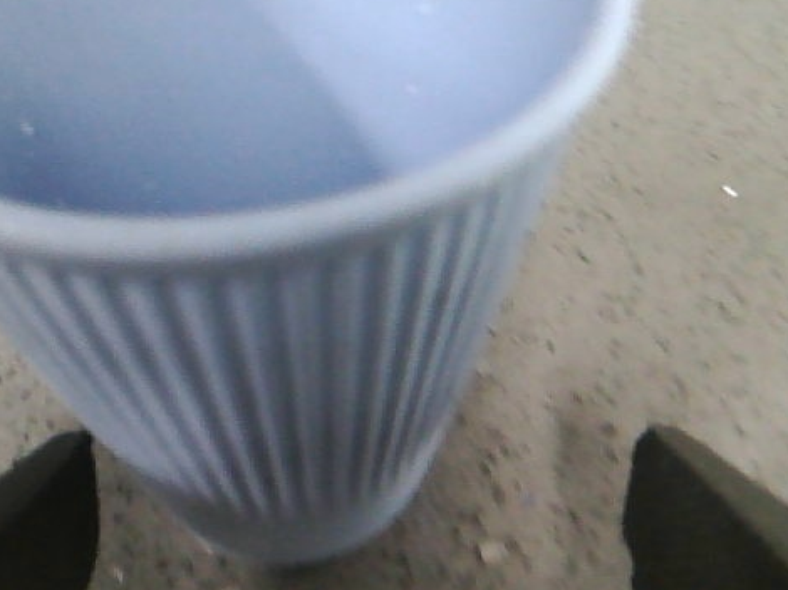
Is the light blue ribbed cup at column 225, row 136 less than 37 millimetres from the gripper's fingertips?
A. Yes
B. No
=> B.
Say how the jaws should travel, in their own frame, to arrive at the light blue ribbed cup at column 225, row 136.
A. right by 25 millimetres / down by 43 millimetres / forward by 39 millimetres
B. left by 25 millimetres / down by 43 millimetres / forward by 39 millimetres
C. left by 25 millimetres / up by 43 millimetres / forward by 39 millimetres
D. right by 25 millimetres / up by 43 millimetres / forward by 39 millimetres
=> C.
